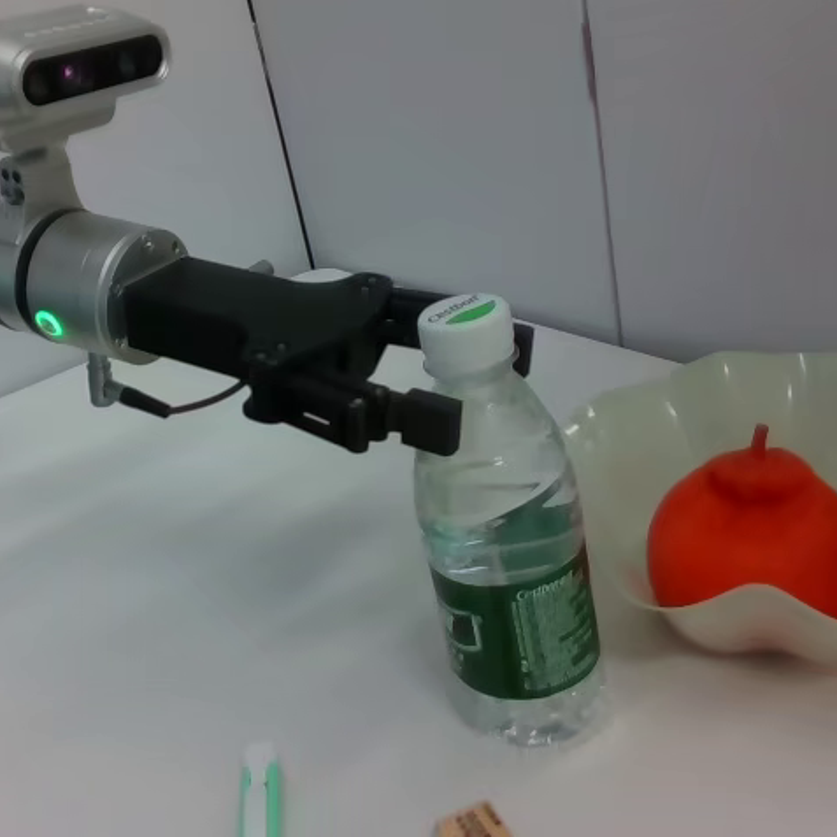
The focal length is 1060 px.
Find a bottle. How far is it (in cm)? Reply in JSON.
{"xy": [506, 541], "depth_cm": 37.3}
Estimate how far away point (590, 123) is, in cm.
66.9
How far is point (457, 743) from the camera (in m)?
0.427
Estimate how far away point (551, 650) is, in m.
0.393
